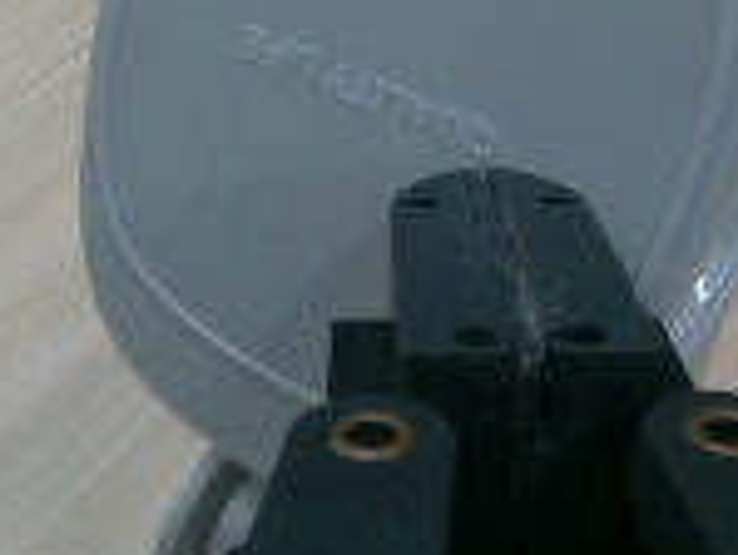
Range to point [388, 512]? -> About 66 mm.
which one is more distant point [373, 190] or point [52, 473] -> Point [52, 473] is farther.
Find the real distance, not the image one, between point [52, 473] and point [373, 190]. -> Close to 149 mm.
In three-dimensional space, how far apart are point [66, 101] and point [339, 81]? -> It comes to 225 mm.
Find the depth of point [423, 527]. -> The camera is 65 mm from point [423, 527].
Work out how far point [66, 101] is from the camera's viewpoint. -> Close to 330 mm.
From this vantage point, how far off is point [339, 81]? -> The camera is 126 mm from point [339, 81].
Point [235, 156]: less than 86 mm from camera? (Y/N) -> N.
